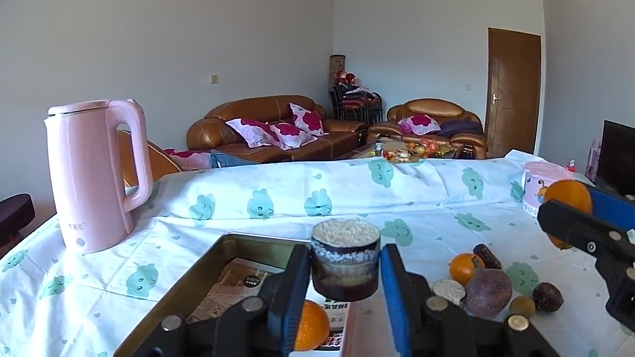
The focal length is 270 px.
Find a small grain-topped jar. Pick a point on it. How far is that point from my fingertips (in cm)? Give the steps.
Where the fingertips would meet: at (344, 254), depth ≈ 13.1 cm
Small grain-topped jar: at (343, 245), depth ≈ 11.4 cm
Forward = object depth - fingertip depth = 11.4 - 13.1 = -1.7 cm
Right of the fingertips ≈ 0.0 cm
Down from the fingertips ≈ -0.8 cm
Distance = √(forward² + right² + down²) = √((-1.7)² + 0.0² + (-0.8)²) = 1.9 cm
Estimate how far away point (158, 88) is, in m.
1.86
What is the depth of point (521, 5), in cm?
292.6
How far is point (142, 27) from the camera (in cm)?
153.7
